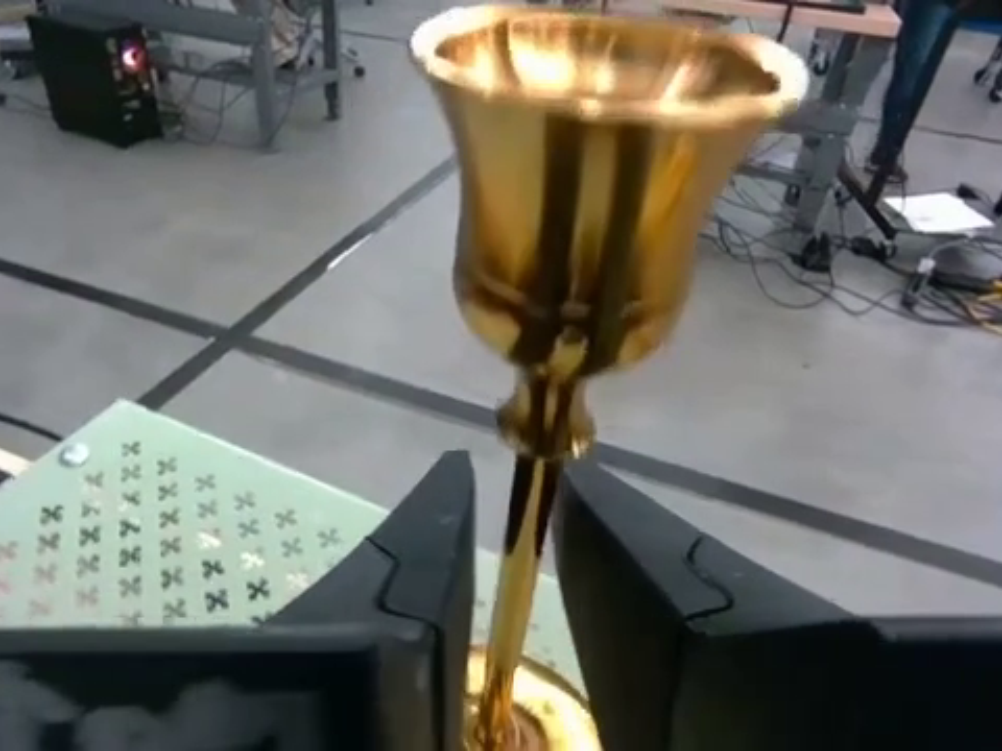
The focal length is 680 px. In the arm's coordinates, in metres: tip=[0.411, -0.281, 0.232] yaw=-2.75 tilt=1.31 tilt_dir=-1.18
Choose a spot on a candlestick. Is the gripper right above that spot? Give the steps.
Candlestick: pixel (600, 188)
Going straight down, the gripper lands at: (526, 489)
Gap right in the picture ~ 0.002 m
Gap up in the picture ~ -0.018 m (measured parallel to the ground, though from here the point appears above the landing spot)
Picture right, in the arm's axes = (cos(yaw), sin(yaw)) = (cos(-2.75), sin(-2.75)) = (-0.924, -0.382)
Picture up, in the arm's axes = (-sin(yaw), cos(yaw)) = (0.382, -0.924)
Move = gap right * picture right + gap up * picture up = 0.002 * (-0.924, -0.382) + (-0.018) * (0.382, -0.924) = (-0.009, 0.016) m
Target = tip + move = (0.411, -0.281) + (-0.009, 0.016) = (0.402, -0.265) m
Length of the move = sqrt((-0.009)**2 + 0.016**2) = 0.018 m
Lined up (within 0.02 m)? 0.018 < 0.02, so yes
